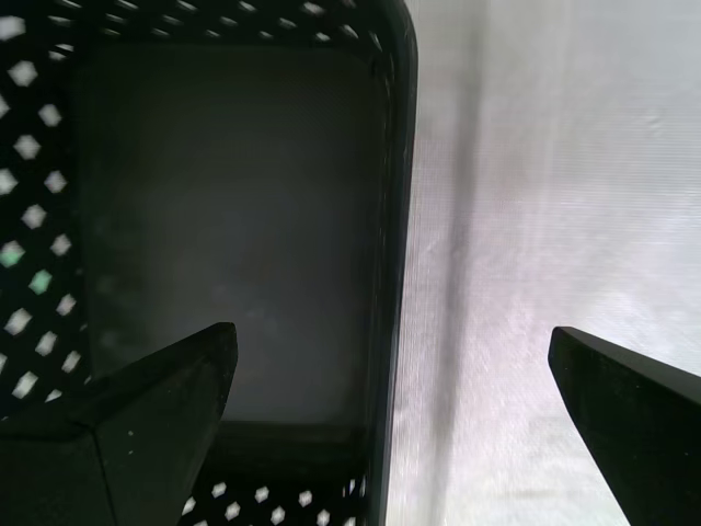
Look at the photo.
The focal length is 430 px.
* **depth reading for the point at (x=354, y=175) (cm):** 16.1
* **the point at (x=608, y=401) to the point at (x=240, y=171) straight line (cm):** 13.9
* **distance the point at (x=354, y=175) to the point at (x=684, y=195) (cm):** 12.2
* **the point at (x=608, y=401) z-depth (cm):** 8.5
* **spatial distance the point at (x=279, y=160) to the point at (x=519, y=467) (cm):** 16.1
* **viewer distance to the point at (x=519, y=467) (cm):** 18.0
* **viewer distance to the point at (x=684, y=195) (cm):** 15.5
